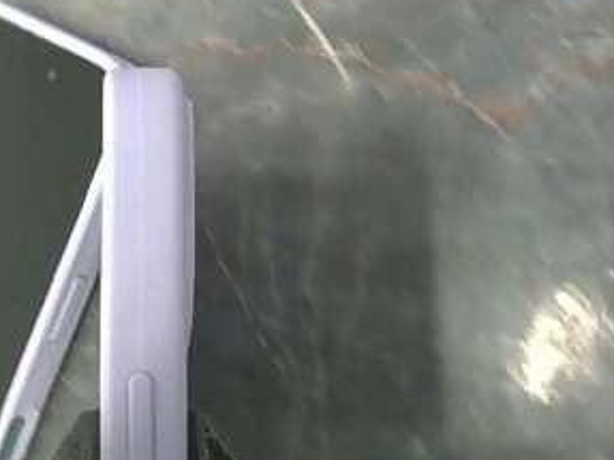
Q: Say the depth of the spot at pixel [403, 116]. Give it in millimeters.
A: 161 mm.
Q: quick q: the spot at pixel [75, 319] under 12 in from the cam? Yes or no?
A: Yes.
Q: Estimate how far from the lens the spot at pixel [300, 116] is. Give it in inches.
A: 6.8 in.
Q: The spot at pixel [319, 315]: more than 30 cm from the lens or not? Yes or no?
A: No.
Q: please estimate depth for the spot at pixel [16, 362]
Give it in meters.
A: 0.193 m.
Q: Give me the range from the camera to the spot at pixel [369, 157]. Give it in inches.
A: 6.4 in.
